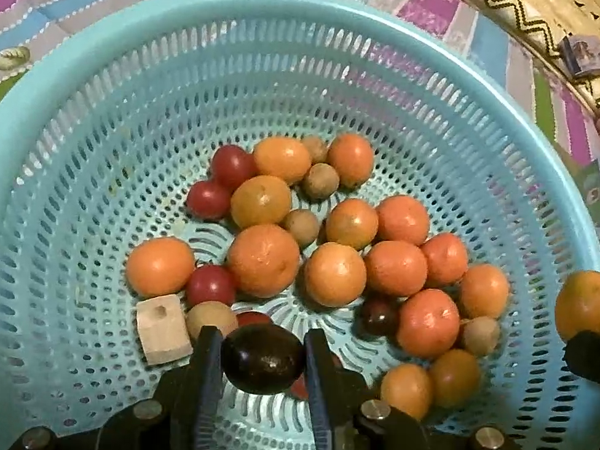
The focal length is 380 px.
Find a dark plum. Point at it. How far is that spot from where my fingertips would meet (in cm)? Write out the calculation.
Where the fingertips would meet: at (267, 343), depth ~ 13.1 cm
Dark plum: at (263, 361), depth ~ 10.9 cm
Ahead = object depth - fingertip depth = 10.9 - 13.1 = -2.2 cm
Right of the fingertips ~ -0.1 cm
Down from the fingertips ~ 0.0 cm
Total distance = sqrt(ahead**2 + right**2 + down**2) = sqrt((-2.2)**2 + (-0.1)**2 + 0.0**2) = 2.2 cm
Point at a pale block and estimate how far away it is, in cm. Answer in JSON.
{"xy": [163, 329], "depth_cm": 18.1}
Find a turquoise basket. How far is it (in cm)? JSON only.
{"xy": [35, 178], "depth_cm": 14.6}
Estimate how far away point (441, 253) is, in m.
0.24
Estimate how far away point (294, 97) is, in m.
0.26
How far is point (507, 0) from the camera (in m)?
0.49
